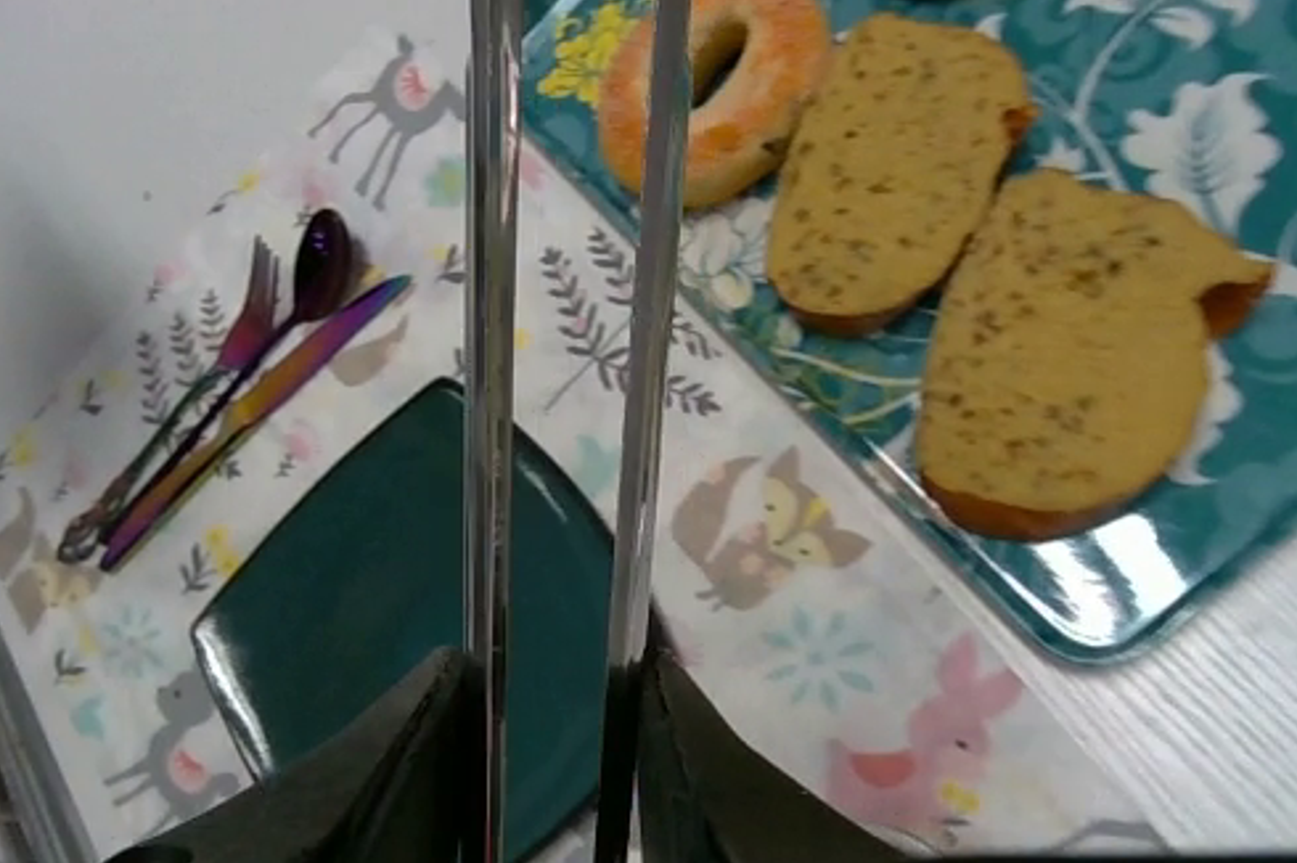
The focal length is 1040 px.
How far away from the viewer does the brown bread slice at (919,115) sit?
Approximately 0.360 m.
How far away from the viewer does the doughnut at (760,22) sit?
Approximately 0.380 m.
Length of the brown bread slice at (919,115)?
Around 0.115 m long.
